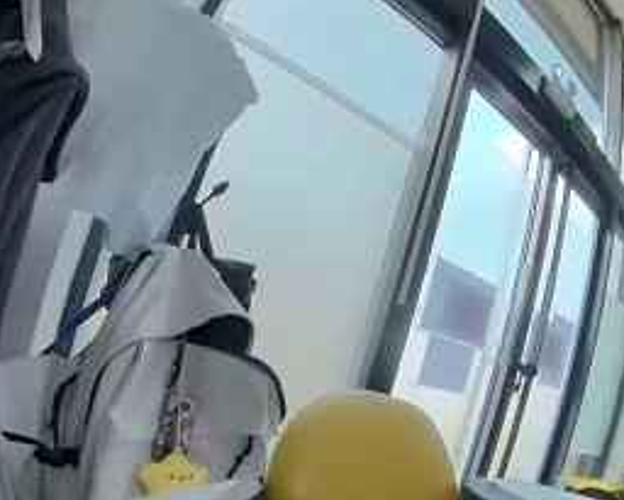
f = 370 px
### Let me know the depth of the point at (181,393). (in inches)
Roughly 18.3 inches

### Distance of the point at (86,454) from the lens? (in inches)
Roughly 13.3 inches

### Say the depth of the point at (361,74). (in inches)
Roughly 53.6 inches

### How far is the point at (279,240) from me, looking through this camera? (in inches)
Roughly 46.0 inches

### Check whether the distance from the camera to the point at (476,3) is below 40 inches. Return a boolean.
False

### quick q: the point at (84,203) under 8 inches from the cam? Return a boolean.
False

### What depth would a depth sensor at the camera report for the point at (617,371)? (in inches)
Roughly 87.6 inches

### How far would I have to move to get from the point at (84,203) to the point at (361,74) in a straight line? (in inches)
Roughly 46.9 inches

